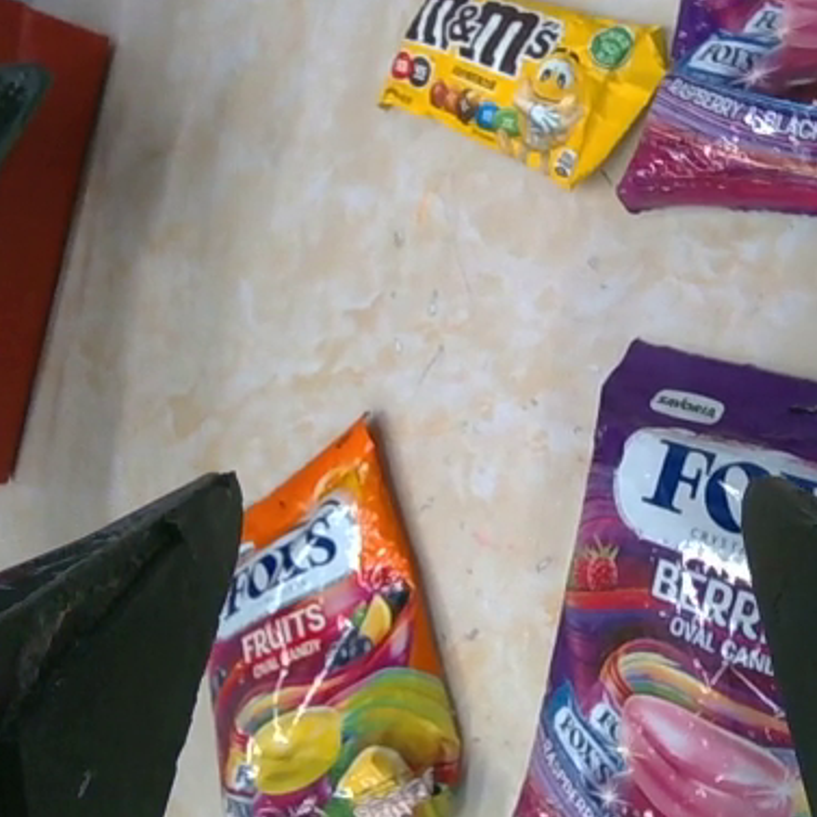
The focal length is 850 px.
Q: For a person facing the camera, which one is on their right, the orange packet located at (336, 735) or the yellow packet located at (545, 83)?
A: the orange packet
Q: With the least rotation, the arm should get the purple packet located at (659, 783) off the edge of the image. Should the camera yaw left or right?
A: left
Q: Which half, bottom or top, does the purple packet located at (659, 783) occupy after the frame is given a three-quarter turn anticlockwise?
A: bottom
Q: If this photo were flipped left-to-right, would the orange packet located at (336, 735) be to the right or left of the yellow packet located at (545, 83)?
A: right
